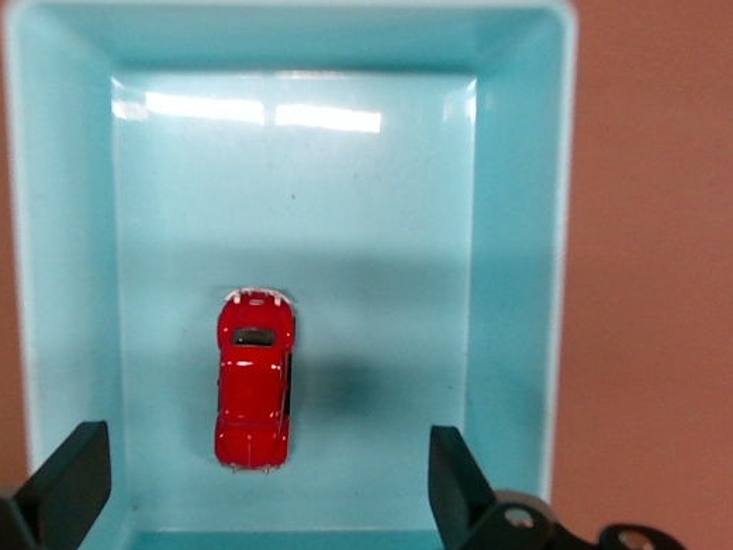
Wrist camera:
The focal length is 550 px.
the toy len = 10.5 cm
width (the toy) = 4.2 cm
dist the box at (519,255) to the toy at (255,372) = 15.4 cm
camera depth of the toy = 30.4 cm
